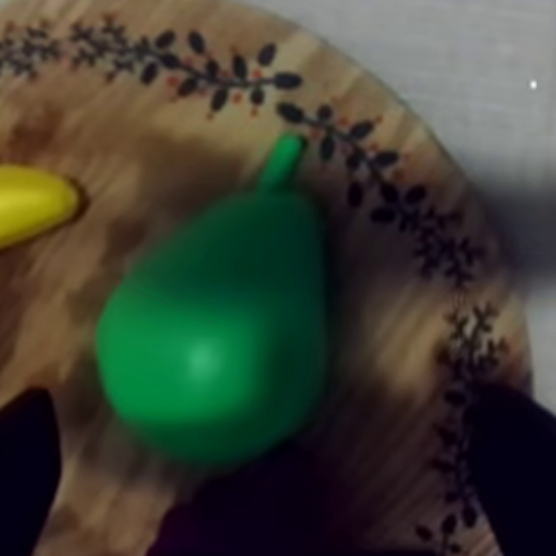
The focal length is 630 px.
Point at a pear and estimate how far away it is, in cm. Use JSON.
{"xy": [218, 347], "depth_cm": 16.4}
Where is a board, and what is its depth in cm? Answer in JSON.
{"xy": [193, 119], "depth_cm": 20.4}
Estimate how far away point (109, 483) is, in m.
0.242
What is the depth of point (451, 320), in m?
0.198
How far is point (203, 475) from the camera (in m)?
0.231
